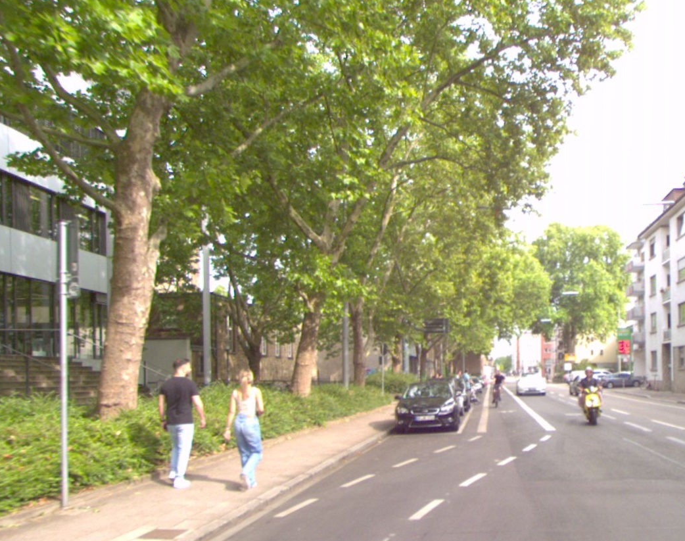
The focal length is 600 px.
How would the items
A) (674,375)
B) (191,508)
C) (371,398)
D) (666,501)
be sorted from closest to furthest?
(666,501)
(191,508)
(371,398)
(674,375)

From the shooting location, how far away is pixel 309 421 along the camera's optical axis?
1641 cm

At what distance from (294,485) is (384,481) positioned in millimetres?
1379

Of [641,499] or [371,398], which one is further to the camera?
[371,398]

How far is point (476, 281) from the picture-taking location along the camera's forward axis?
41.8 m

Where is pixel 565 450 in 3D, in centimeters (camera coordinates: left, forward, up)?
(-466, 1153, -372)

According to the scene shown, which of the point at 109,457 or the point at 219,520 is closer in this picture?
the point at 219,520

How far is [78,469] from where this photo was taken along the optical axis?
836 centimetres

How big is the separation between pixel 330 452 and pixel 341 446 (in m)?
1.22

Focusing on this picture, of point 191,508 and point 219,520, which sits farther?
point 191,508

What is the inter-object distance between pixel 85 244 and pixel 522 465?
3038 centimetres

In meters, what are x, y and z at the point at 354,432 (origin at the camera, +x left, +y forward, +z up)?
(-0.41, 16.76, -4.54)

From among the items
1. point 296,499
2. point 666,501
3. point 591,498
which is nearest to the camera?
point 666,501

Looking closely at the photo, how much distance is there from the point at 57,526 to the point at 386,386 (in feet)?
90.2

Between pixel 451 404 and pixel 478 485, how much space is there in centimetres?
777

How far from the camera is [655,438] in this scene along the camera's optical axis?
12790 millimetres

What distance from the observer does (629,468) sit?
8.91 metres

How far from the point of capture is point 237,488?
800 cm

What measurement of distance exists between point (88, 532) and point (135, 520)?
1.70ft

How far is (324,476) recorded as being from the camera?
400 inches

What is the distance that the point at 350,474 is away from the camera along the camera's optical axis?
34.5 ft

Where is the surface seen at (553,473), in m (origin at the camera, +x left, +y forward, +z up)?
(-3.41, 8.89, -3.26)

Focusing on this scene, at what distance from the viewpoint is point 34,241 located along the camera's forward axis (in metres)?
27.6
